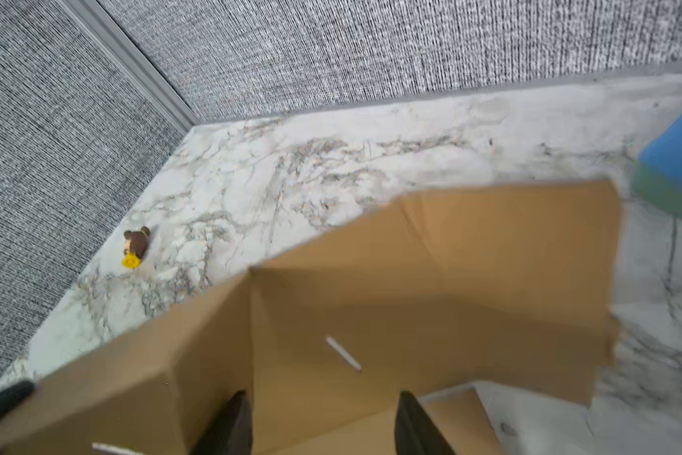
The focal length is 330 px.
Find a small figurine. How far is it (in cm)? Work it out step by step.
Pixel: (136, 238)
Edge pixels: (134, 267), (137, 231)
Span in pixels = sqrt((137 - 134)**2 + (267 - 231)**2) = 36 px
True span ~ 5.2 cm
Depth = focal length * true span / span in pixels = 330 * 5.2 / 36 = 47.7 cm
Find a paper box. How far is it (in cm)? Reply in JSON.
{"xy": [385, 281], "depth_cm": 11.9}
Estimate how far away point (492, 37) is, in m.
0.336
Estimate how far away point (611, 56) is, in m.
0.298
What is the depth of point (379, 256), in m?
0.110
